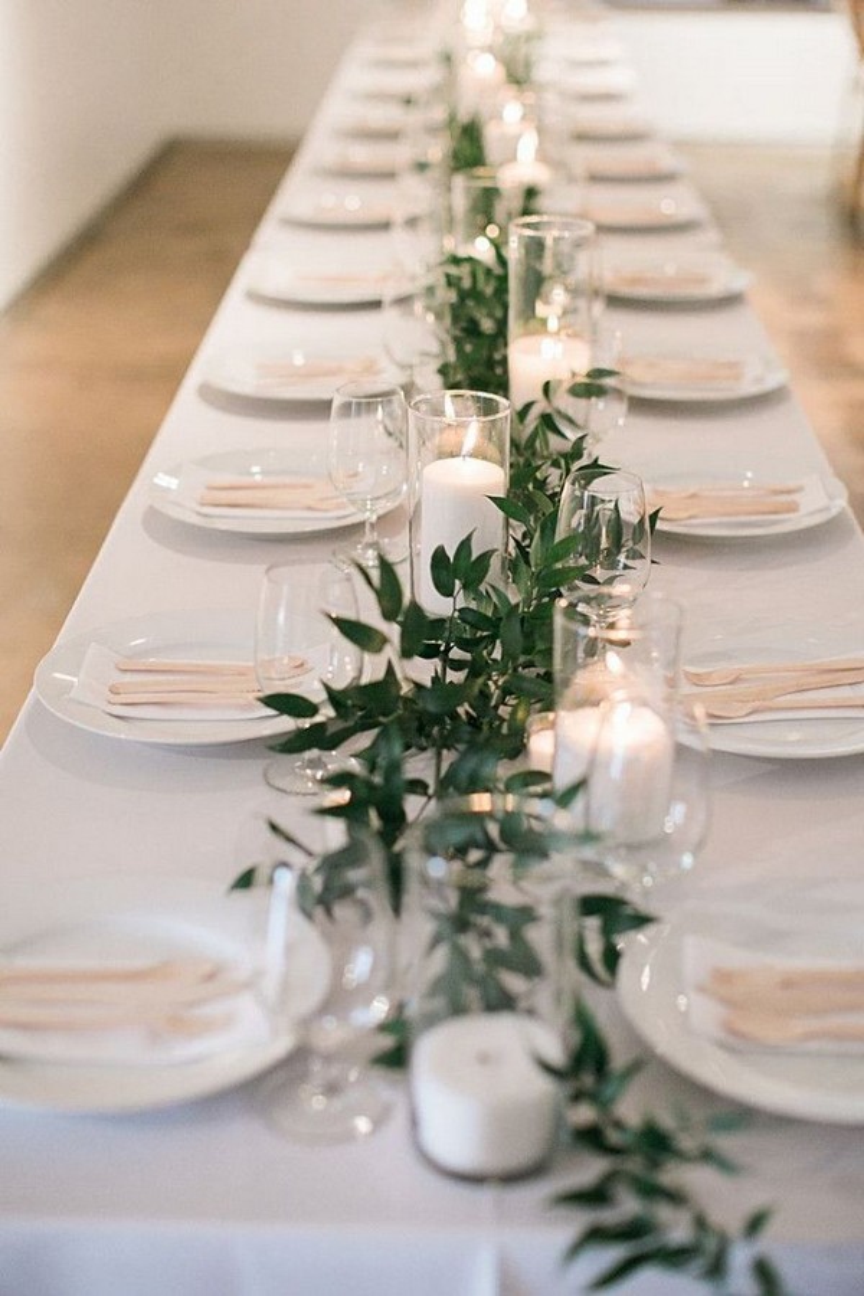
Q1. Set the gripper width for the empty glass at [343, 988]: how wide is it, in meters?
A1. 0.082 meters

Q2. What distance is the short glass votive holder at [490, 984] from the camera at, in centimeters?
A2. 165.8 centimeters

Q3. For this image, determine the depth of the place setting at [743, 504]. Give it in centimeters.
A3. 267.3 centimeters

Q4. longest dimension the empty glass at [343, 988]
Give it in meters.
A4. 0.204 meters

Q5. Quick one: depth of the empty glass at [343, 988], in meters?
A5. 1.662 meters

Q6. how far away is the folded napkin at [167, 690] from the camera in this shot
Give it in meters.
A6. 2.224 meters

